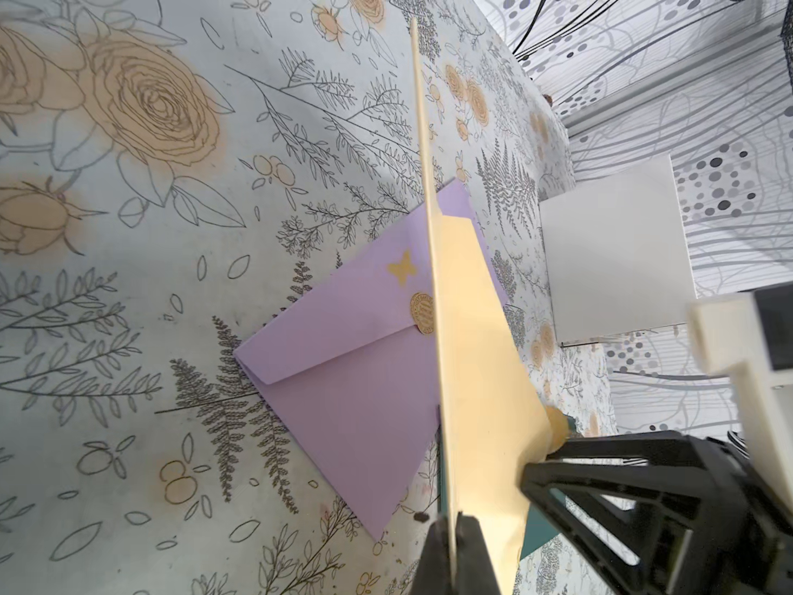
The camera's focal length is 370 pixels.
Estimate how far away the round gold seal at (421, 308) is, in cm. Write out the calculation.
Actual size ≈ 2.5 cm
Edge pixels: (421, 292), (421, 333)
Size in the image = 333 - 292 = 41 px
Depth = focal length · actual size / size in the image = 370 · 2.5 / 41 = 22.6 cm
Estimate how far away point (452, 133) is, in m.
0.30
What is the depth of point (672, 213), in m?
0.38
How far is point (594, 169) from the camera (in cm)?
69.9
